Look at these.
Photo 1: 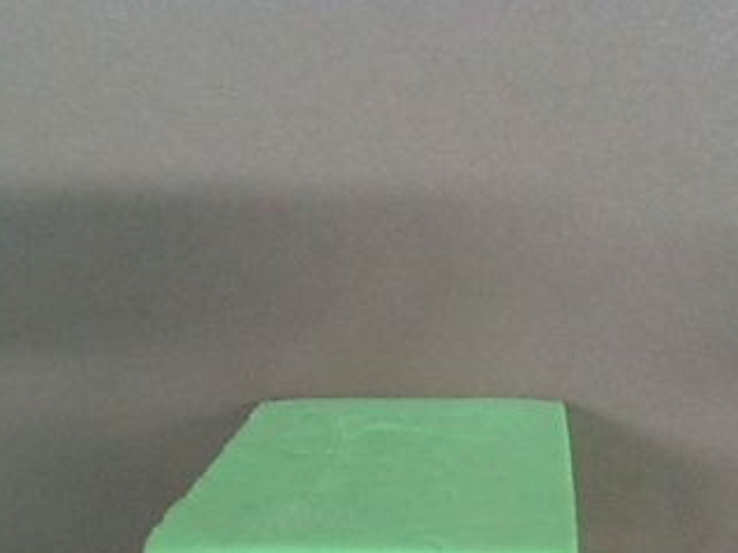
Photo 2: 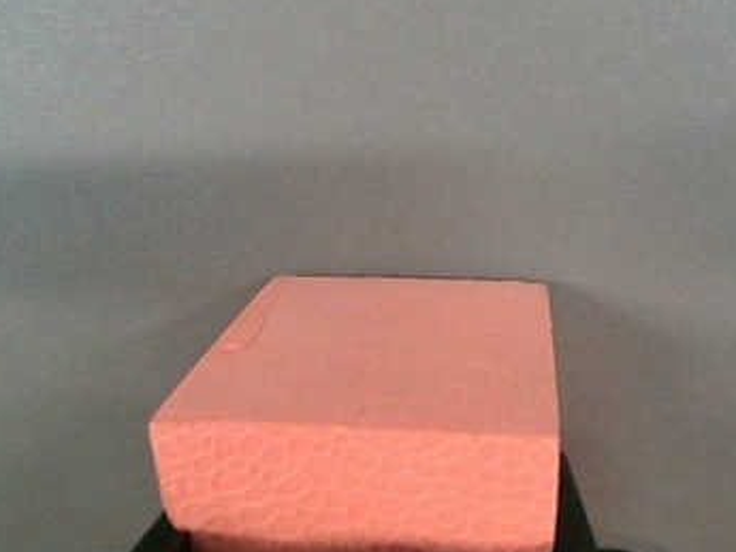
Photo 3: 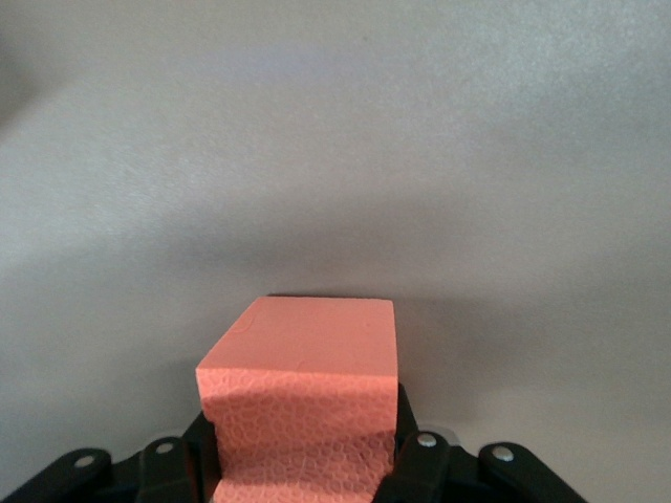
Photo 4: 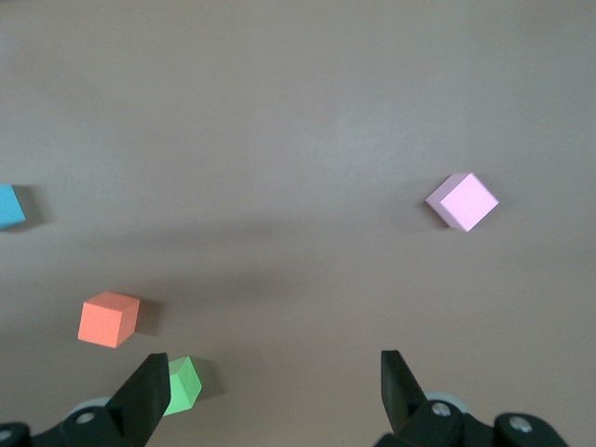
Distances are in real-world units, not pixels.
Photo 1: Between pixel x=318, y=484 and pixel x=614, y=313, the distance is 0.065 metres.
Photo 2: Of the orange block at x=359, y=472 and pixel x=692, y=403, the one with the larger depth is pixel x=692, y=403.
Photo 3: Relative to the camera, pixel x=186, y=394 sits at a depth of 0.202 metres.
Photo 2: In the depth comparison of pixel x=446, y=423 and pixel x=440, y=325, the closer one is pixel x=446, y=423.
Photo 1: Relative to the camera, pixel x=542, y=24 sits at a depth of 0.159 metres.
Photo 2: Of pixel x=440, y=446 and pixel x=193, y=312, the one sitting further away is pixel x=193, y=312.
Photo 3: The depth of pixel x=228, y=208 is 0.176 metres.
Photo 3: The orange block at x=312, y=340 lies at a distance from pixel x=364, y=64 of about 0.104 metres.
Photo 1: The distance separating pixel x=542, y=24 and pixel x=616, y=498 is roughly 0.092 metres.
